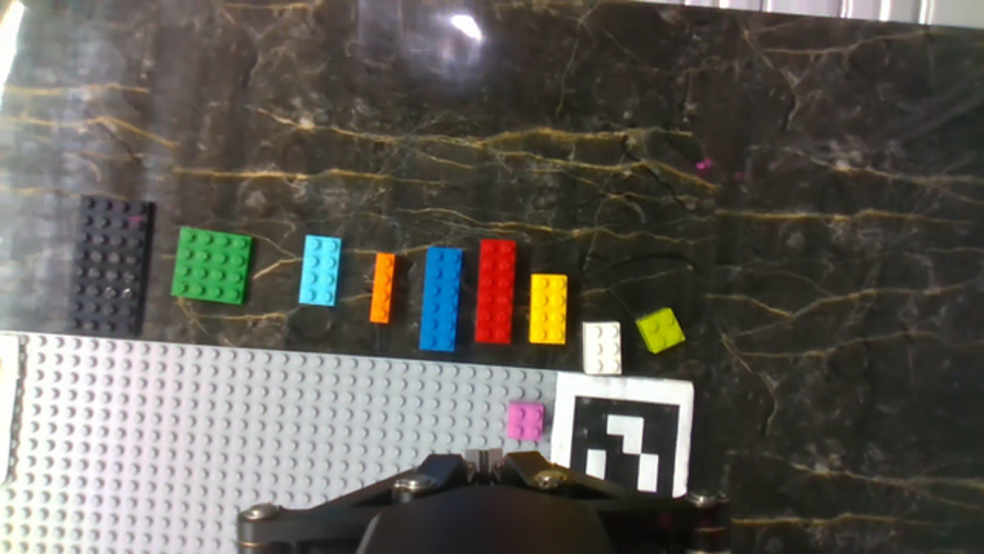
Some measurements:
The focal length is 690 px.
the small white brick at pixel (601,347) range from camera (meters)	0.325
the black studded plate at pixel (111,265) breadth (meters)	0.034
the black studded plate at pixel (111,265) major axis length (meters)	0.062
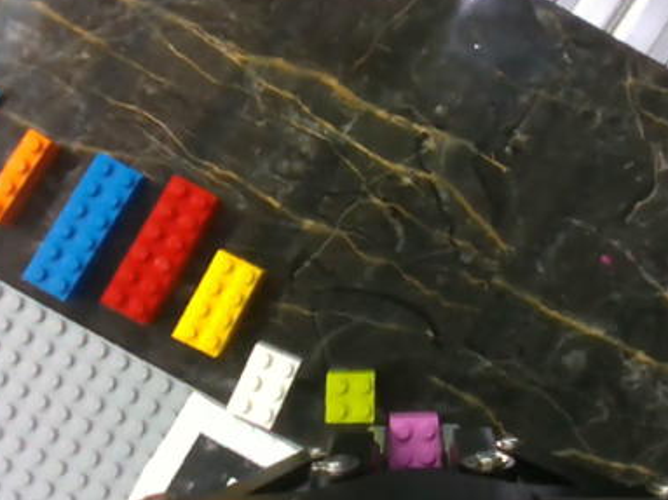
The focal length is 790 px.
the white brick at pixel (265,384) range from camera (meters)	0.262
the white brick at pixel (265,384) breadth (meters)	0.017
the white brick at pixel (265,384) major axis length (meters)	0.025
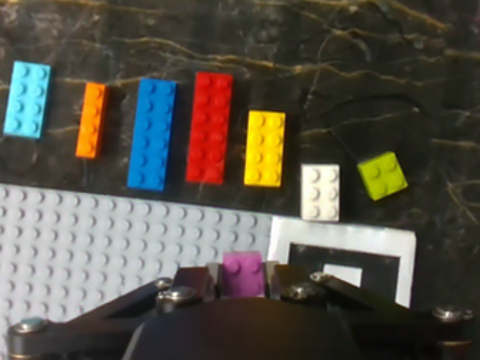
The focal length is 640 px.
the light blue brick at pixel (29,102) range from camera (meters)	0.290
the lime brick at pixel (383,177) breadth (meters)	0.018
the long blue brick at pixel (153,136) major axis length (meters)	0.048
